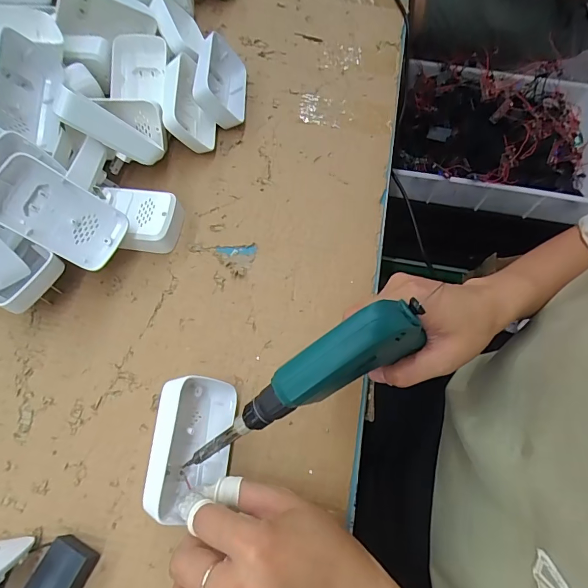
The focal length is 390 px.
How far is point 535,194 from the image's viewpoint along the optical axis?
0.792m

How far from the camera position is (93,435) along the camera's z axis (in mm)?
315

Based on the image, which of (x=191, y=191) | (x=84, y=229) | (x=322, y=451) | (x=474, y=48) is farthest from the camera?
(x=474, y=48)

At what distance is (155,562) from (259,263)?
0.251m

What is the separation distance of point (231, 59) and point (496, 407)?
1.454ft

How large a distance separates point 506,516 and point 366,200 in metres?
0.291

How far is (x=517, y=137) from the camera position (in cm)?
78.8

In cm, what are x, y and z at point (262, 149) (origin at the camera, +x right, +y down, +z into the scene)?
(-3.4, -15.8, 42.9)

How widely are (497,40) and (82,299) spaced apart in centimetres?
96.2

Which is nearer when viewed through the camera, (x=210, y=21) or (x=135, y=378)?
(x=135, y=378)

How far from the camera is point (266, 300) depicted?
0.361 metres

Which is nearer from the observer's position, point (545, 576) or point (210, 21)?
point (545, 576)

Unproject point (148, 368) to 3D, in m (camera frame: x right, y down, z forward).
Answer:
(-0.125, 0.064, 0.336)

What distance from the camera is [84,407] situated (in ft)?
1.058

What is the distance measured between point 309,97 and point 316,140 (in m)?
0.065

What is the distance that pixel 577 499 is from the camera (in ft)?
0.651

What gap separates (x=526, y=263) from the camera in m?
0.354

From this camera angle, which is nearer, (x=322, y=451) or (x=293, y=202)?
(x=322, y=451)

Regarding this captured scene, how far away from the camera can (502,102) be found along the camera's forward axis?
76.6 centimetres

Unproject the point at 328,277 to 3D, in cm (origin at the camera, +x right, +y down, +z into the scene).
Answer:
(3.3, -1.6, 37.2)

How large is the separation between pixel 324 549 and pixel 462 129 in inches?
33.24

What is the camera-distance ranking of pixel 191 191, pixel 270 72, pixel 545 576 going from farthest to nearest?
pixel 270 72 > pixel 191 191 > pixel 545 576

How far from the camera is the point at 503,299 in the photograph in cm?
30.6
